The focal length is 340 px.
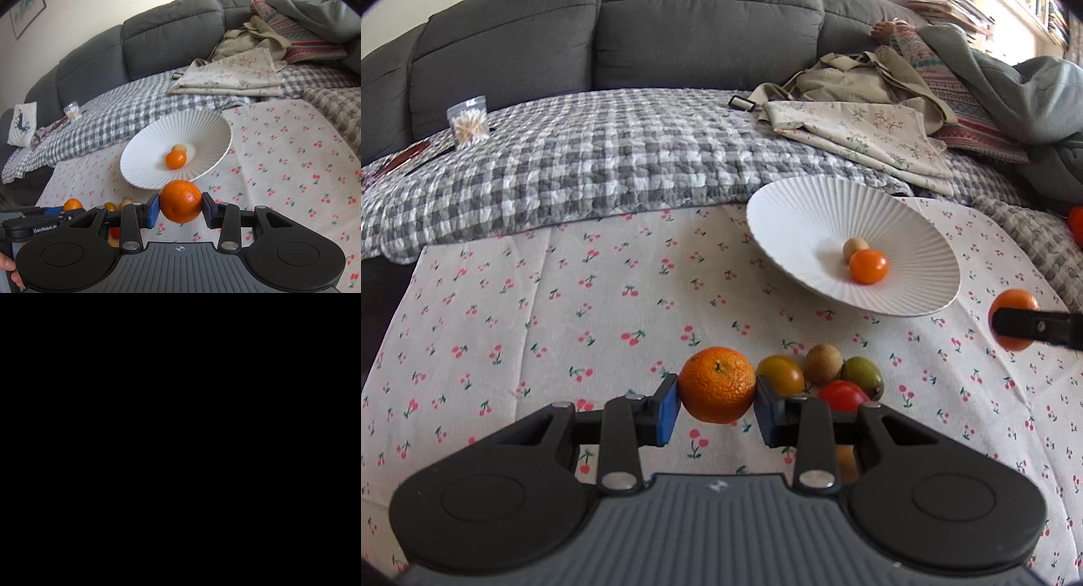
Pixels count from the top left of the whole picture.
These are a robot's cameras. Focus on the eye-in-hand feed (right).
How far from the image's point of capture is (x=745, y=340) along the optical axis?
245 mm

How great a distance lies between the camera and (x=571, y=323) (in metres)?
0.250

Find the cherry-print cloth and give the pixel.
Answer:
(542, 315)

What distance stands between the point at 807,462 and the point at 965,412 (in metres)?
0.223

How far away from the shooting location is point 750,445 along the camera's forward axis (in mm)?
190

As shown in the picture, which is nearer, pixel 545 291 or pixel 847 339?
pixel 847 339

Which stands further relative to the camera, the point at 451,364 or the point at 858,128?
the point at 858,128

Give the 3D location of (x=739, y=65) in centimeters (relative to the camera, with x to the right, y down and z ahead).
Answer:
(5.2, -57.4, 66.2)

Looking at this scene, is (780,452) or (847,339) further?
(847,339)

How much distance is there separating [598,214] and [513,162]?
0.140 meters

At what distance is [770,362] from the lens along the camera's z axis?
0.684 ft

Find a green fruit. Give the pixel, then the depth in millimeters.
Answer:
[862,375], 203 millimeters

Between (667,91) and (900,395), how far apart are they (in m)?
0.738

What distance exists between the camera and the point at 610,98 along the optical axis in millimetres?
587

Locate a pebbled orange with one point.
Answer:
[717,390]

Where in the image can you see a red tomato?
(843, 396)

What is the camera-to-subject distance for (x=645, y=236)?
32.8 cm

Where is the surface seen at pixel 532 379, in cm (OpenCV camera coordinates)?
(-13.2, 5.4, 21.2)

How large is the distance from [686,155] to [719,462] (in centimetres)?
32.4

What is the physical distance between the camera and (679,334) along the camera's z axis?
247mm

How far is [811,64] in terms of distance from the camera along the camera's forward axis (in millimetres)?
684

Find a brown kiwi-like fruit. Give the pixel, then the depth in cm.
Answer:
[824,363], 21.2 cm

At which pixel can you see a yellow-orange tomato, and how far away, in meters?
(781,375), 0.202 meters
